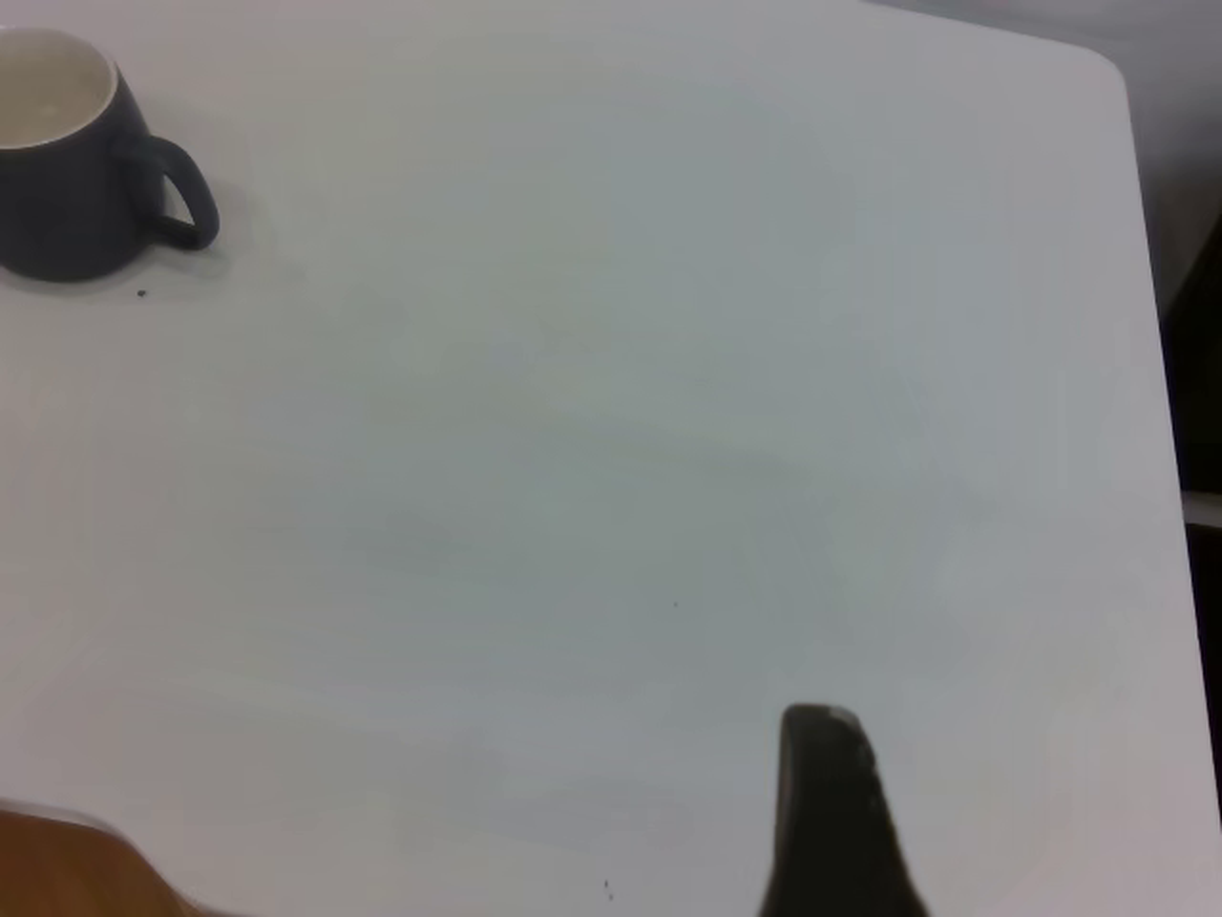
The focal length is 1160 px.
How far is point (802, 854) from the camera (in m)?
0.095
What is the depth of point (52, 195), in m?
0.514
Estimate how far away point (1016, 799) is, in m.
0.485
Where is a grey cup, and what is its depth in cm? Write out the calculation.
Pixel: (67, 161)
Edges: (109, 58), (109, 274)
Apparent size = 274 - 58 = 216 px
Physical size ~ 10.0 cm
Distance = focal length * physical size / apparent size = 1160 * 10.0 / 216 = 53.7 cm
